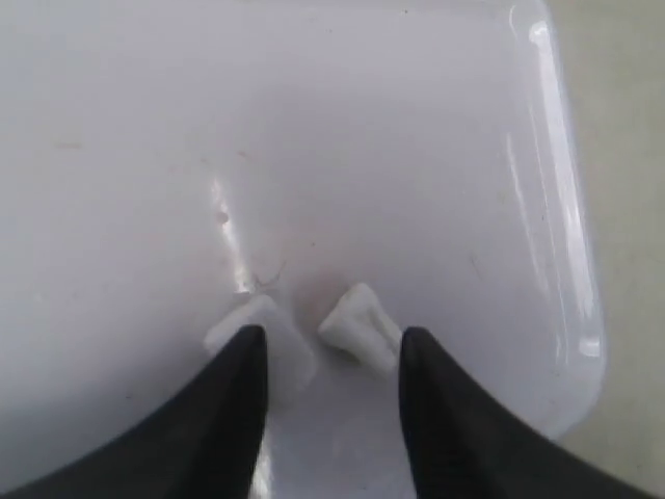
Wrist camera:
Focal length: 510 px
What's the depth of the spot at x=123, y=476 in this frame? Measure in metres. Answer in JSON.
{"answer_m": 0.062}

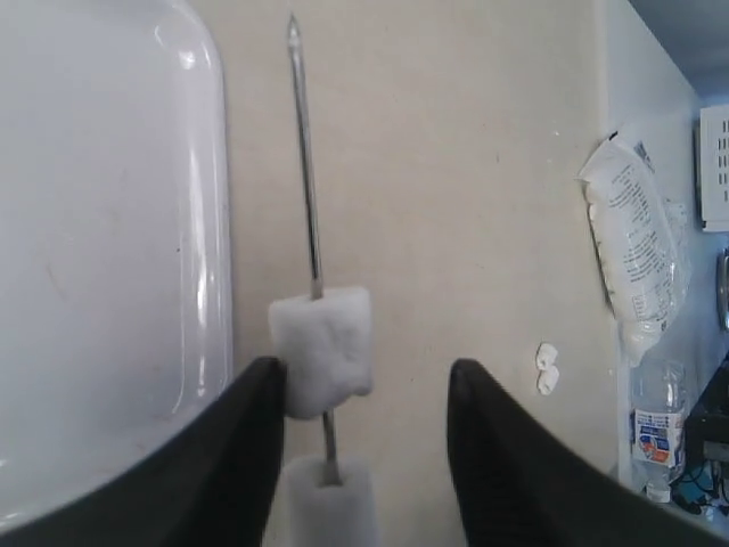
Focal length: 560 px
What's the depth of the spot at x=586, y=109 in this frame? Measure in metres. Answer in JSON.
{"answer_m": 0.719}

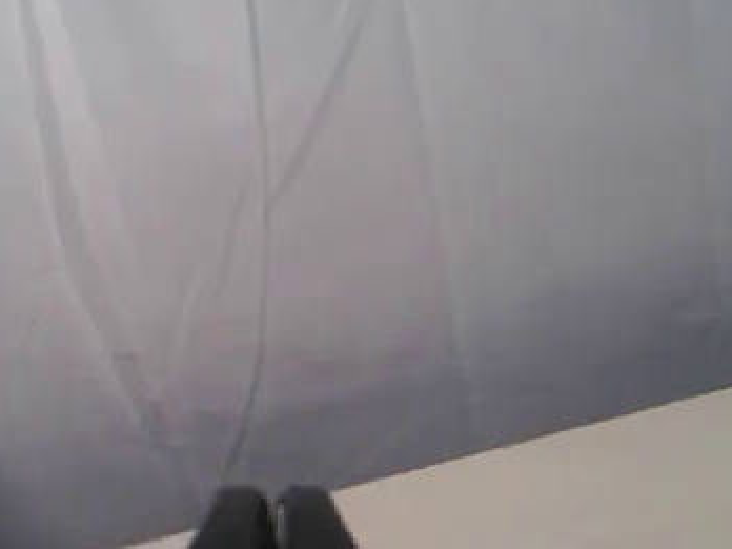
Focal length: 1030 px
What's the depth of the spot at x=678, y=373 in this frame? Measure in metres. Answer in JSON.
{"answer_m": 0.970}

